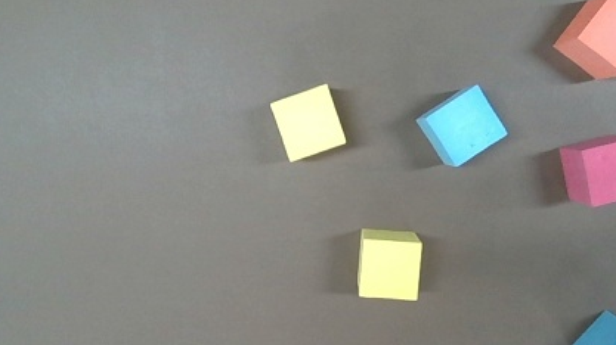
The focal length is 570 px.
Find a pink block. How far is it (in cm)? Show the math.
Pixel: (603, 167)
Endpoints: (598, 137), (611, 202)
Size in pixels = sqrt((611 - 598)^2 + (202 - 137)^2) = 66 px
Actual size ≈ 6.9 cm
Distance from the camera = focal length * actual size / size in pixels = 570 * 6.9 / 66 = 59.6 cm
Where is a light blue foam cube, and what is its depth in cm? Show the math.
Pixel: (463, 126)
Endpoints: (433, 145), (491, 107)
Size in pixels = sqrt((491 - 433)^2 + (145 - 107)^2) = 69 px
Actual size ≈ 6.8 cm
Distance from the camera = focal length * actual size / size in pixels = 570 * 6.8 / 69 = 56.2 cm
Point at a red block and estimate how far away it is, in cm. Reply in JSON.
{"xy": [607, 37], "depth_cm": 55.8}
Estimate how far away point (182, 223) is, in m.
0.654
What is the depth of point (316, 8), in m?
0.617
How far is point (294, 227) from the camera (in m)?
0.652
